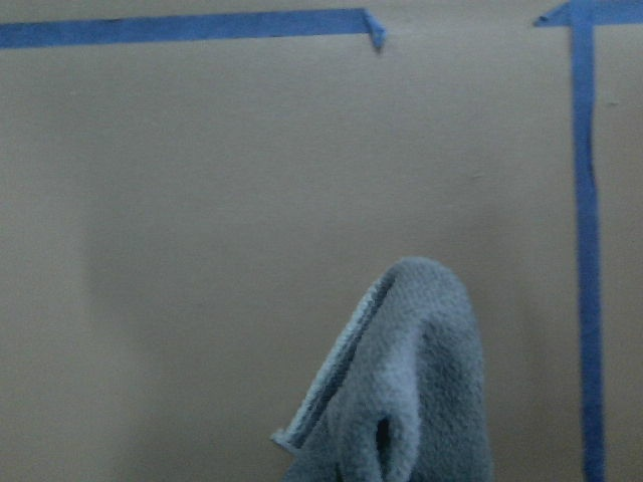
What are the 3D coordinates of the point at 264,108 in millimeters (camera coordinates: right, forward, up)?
(-23, 187, 52)

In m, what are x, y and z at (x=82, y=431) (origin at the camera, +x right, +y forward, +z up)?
(-0.100, 0.194, -0.080)

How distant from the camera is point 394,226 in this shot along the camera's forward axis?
0.191 meters

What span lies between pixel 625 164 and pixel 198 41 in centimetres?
18.1

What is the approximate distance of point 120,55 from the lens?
18.4 centimetres

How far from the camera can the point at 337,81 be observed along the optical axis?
187 millimetres

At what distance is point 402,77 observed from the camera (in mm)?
187

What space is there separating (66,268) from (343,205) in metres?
0.116

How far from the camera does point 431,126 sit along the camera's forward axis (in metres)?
0.189

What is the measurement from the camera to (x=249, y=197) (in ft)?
0.619

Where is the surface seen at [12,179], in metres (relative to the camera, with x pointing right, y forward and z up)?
(-0.125, 0.186, 0.024)

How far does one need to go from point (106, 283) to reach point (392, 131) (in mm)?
132

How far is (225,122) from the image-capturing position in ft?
0.612

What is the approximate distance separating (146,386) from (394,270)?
0.113 m

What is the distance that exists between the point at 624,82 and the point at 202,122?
173 millimetres

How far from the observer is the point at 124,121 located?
7.32 inches

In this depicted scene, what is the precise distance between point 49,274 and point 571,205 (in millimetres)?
216

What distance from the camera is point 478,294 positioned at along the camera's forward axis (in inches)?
7.61
